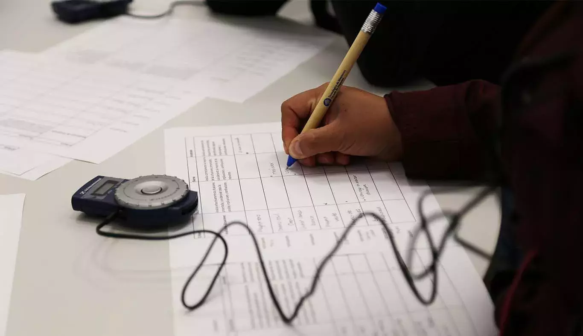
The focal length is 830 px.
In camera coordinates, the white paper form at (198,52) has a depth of 98.8 centimeters.
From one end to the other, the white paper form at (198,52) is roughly 33.5 centimeters.
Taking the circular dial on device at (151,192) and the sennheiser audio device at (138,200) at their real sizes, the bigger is the sennheiser audio device.
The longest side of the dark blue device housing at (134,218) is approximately 9.0 centimeters.
